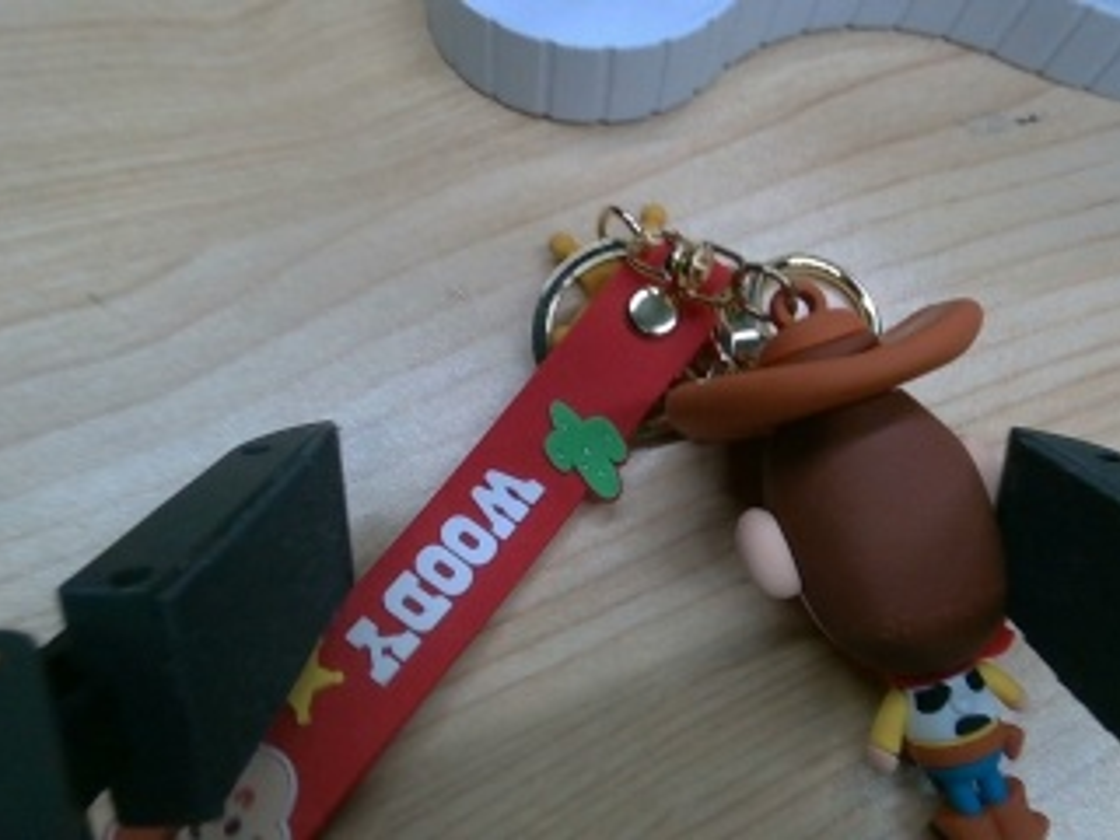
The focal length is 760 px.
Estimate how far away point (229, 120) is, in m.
0.129
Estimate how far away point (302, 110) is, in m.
0.131
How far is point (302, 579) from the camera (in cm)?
7.8
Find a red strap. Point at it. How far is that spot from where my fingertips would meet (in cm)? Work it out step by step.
Where the fingertips would meet: at (660, 471), depth ≈ 11.4 cm
Red strap: at (428, 596), depth ≈ 9.5 cm
Ahead = object depth - fingertip depth = 9.5 - 11.4 = -1.9 cm
Right of the fingertips ≈ -3.1 cm
Down from the fingertips ≈ 1.5 cm
Total distance = sqrt(ahead^2 + right^2 + down^2) = sqrt((-1.9)^2 + (-3.1)^2 + 1.5^2) = 3.9 cm
